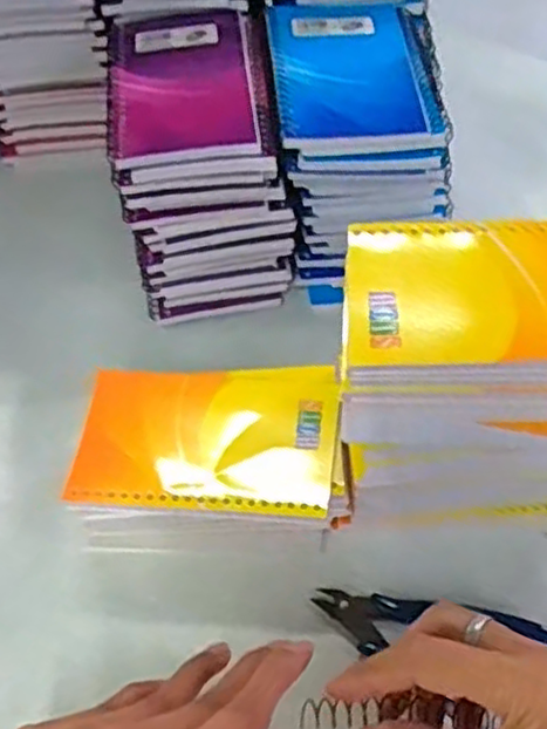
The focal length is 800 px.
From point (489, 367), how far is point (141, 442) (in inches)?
7.32

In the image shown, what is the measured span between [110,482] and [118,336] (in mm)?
145

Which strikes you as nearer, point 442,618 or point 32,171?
point 442,618

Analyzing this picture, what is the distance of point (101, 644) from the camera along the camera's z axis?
0.400 meters

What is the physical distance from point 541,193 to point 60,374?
13.91 inches

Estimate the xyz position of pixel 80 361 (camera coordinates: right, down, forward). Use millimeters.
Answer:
(-119, 0, 513)

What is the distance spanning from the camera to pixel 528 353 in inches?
12.53

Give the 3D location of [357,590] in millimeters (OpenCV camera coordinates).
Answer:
(44, 118, 406)

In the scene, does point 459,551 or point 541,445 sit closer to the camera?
point 541,445

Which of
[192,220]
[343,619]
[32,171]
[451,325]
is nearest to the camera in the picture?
[451,325]

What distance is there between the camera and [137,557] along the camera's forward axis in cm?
43.1

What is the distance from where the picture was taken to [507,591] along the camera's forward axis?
0.403m

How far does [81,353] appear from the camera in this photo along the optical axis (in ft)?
1.694

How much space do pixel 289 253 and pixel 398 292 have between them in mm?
179

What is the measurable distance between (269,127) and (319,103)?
31 mm

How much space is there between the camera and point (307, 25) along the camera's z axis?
0.520 metres

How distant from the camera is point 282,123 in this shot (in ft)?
1.511

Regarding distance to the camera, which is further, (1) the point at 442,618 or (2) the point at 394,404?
(2) the point at 394,404

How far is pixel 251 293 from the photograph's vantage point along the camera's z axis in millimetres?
532

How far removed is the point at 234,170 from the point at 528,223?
0.178m

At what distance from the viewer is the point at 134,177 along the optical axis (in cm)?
46.4

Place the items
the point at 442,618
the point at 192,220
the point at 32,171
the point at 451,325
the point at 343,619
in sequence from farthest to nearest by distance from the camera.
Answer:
the point at 32,171 → the point at 192,220 → the point at 343,619 → the point at 451,325 → the point at 442,618

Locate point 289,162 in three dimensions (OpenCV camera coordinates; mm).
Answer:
(11, -115, 475)
